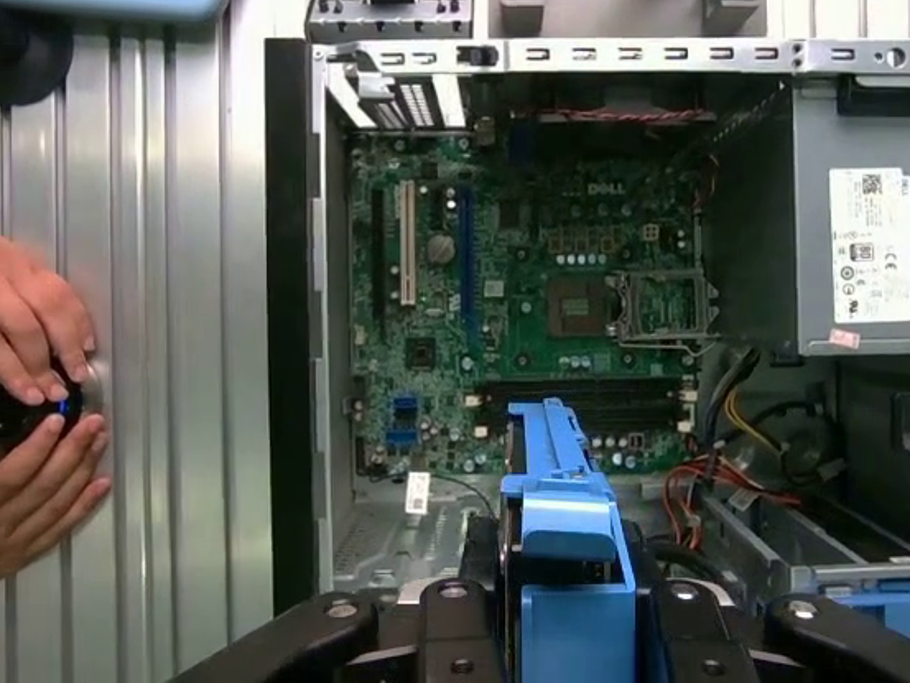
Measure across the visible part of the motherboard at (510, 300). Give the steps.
Physical span ~ 24.7 cm
Opposite edges: (352, 304), (711, 297)
Span in pixels = sqrt((711 - 352)**2 + (304 - 297)**2) = 359 px
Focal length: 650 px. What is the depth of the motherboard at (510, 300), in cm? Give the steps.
Depth = focal length * physical span / span in pixels = 650 * 24.7 / 359 = 44.7 cm
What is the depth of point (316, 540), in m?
0.307
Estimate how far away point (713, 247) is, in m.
0.447
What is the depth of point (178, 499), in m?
0.474
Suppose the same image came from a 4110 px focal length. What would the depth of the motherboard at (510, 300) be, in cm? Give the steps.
Depth = focal length * physical span / span in pixels = 4110 * 24.7 / 359 = 282.8 cm
